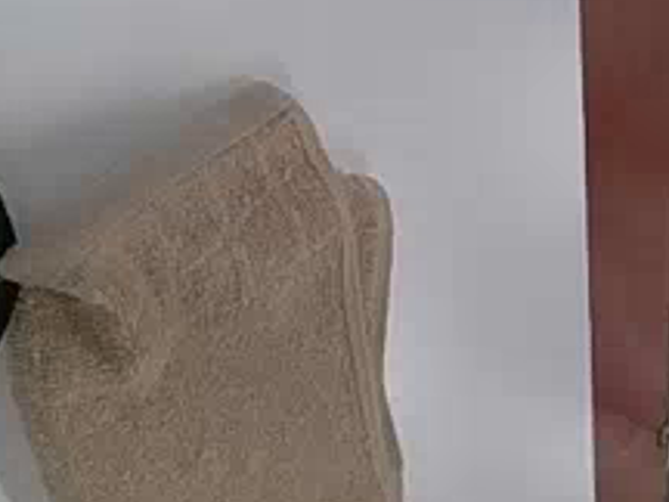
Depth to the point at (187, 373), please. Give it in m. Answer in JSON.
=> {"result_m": 0.243}
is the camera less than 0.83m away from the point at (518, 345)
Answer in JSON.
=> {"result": true}
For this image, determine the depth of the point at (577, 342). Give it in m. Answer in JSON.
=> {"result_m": 0.518}
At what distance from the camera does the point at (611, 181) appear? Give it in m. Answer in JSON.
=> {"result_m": 2.434}
